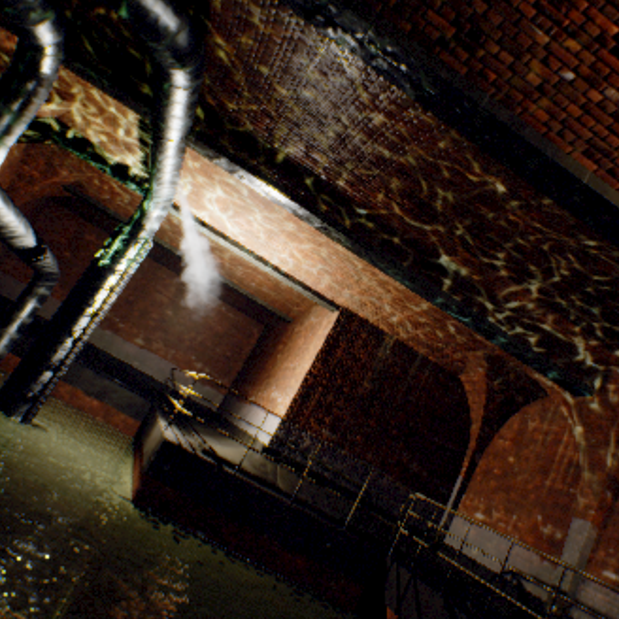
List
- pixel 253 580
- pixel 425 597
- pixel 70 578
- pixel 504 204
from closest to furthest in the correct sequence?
pixel 504 204, pixel 425 597, pixel 253 580, pixel 70 578

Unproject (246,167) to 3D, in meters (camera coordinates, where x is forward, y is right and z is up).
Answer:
(9.77, -1.01, 2.37)

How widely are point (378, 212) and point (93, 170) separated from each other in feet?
35.1

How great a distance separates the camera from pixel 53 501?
67.1 ft

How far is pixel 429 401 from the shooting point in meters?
15.6

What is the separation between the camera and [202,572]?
11763 mm

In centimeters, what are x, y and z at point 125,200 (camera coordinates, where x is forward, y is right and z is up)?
(1799, -533, 328)

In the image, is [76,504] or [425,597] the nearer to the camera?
[425,597]

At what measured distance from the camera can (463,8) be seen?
464cm

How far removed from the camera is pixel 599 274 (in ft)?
25.6

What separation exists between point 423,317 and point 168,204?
6.37 m

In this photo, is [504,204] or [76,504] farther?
[76,504]

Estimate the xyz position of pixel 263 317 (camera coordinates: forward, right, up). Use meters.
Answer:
(24.18, -1.74, -0.20)

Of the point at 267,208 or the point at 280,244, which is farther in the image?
the point at 280,244

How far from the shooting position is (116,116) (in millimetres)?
12034

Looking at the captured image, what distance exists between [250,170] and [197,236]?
27.7ft

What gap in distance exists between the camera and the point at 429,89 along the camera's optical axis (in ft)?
17.7

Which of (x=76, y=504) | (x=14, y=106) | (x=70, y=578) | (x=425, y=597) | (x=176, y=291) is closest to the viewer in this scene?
(x=14, y=106)

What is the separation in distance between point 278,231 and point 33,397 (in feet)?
19.8

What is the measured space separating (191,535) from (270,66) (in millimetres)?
8502

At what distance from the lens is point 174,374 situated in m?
23.8

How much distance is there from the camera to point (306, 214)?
10.1 m

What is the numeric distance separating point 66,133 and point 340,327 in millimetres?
7764
